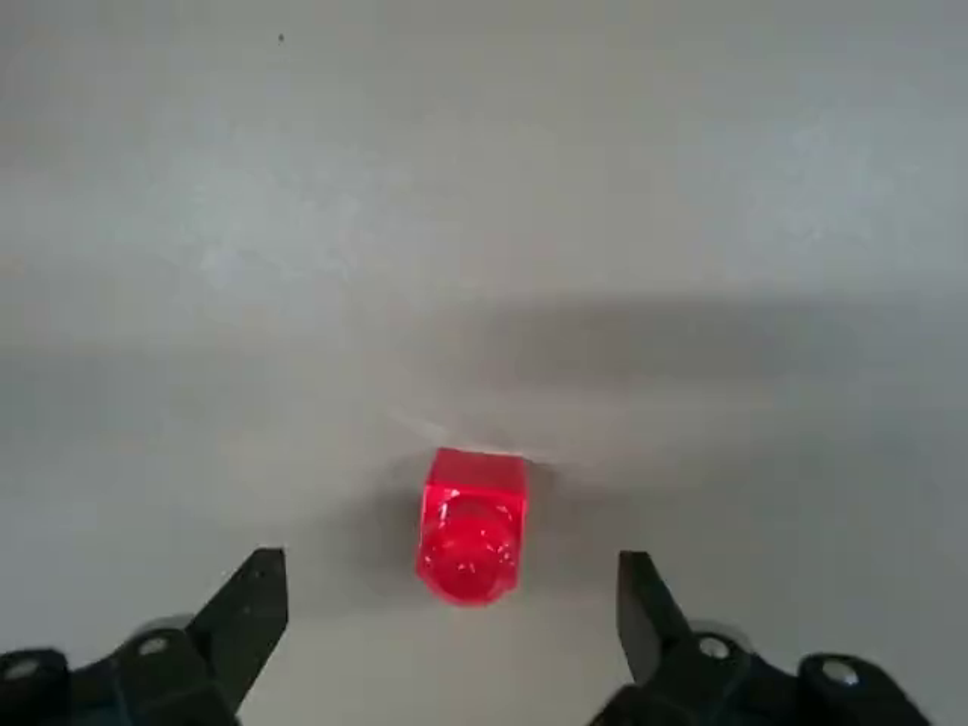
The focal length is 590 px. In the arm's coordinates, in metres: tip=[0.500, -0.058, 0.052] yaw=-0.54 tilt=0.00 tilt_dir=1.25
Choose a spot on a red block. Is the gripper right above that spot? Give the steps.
Red block: at (474, 524)
Where the gripper would land: (456, 554)
Error right in the image ≈ 0.005 m
Error up in the image ≈ 0.008 m
Image right, in the arm's axes = (cos(yaw), sin(yaw)) = (cos(-0.54), sin(-0.54)) = (0.858, -0.514)
Image up, in the arm's axes = (-sin(yaw), cos(yaw)) = (0.514, 0.858)
Move = error right × image right + error up × image up = 0.005 × (0.858, -0.514) + 0.008 × (0.514, 0.858) = (0.008, 0.004) m
New position = tip + move = (0.500, -0.058) + (0.008, 0.004) = (0.508, -0.054) m
Distance to move = √(0.008² + 0.004²) = 0.009 m
Lined up (within 0.02 m)? 0.009 < 0.02, so yes
